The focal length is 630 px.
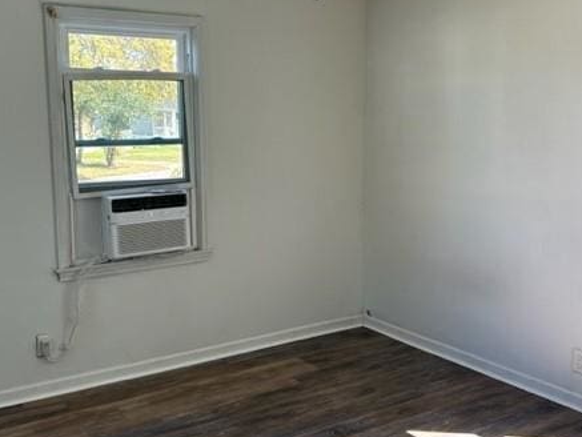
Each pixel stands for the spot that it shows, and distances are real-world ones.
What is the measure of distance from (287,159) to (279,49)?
27.5 inches

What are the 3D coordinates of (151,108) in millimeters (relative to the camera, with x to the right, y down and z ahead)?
(-808, -635, 3569)

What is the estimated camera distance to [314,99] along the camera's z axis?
164 inches

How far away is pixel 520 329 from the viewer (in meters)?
3.57

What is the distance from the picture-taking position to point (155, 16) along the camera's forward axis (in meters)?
3.47

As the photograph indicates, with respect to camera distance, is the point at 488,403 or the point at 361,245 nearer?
the point at 488,403

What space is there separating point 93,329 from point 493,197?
238cm

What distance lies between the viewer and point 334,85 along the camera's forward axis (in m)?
4.26

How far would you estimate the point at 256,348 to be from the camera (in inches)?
162

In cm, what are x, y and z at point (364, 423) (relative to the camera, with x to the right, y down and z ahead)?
(35, 100, 313)

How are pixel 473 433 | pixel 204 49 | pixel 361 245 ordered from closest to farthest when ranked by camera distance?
pixel 473 433 < pixel 204 49 < pixel 361 245

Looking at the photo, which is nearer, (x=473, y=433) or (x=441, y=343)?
(x=473, y=433)

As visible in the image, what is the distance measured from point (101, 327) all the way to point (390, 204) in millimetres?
2047

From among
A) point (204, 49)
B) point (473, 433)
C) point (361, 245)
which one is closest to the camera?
point (473, 433)

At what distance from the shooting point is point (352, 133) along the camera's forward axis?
4400mm

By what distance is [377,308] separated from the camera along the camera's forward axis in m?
4.53

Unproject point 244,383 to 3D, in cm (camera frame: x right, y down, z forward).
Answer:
(-27, 93, 359)

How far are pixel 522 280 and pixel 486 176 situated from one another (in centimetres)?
61

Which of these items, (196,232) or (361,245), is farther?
(361,245)

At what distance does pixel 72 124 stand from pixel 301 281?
1.85m

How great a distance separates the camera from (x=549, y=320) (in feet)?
11.2

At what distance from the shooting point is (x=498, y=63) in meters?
3.52

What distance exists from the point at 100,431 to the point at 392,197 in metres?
2.36
